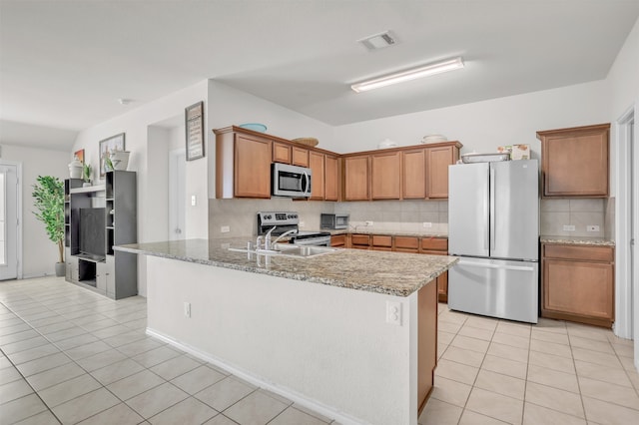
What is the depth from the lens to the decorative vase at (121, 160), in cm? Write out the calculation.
Edge pixels: (109, 158), (129, 158)
Physical size parallel to the image plane ≈ 28.0 cm
Size in the image = 129 - 109 = 20 px
Focal length ≈ 330 px
Depth = focal length * physical size / size in the image = 330 * 28.0 / 20 = 462.0 cm
